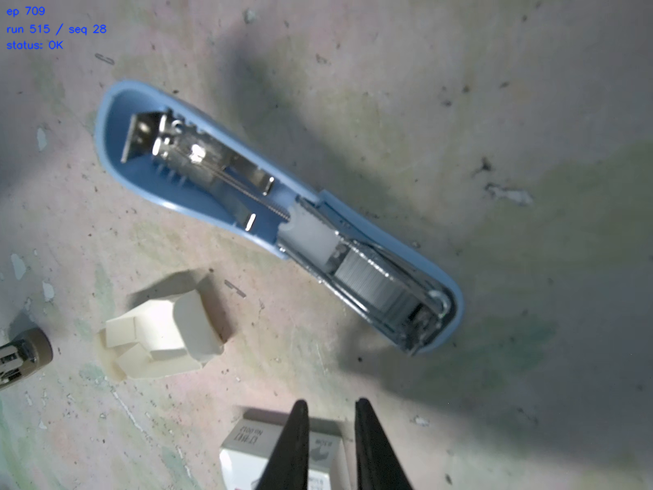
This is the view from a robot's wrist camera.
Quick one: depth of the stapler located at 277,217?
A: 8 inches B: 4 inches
B
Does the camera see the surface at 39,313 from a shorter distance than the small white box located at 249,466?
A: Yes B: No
B
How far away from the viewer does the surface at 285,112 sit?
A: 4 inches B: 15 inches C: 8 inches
A
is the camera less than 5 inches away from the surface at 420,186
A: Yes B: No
A
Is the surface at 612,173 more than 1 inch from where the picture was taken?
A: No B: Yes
B
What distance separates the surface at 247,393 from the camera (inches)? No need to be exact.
5 inches
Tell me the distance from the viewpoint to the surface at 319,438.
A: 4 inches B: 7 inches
A
